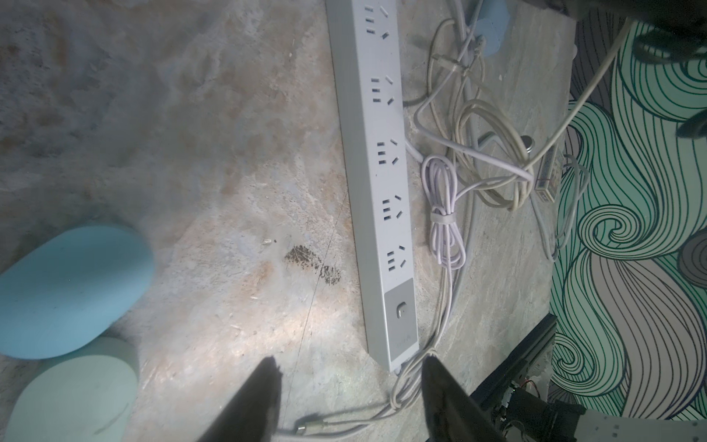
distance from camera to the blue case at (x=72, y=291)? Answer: 4.3 inches
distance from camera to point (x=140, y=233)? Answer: 5.5 inches
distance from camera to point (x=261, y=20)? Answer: 6.4 inches
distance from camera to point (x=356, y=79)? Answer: 7.0 inches
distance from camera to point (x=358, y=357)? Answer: 9.7 inches
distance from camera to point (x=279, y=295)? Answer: 7.5 inches
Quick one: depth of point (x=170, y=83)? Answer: 5.5 inches
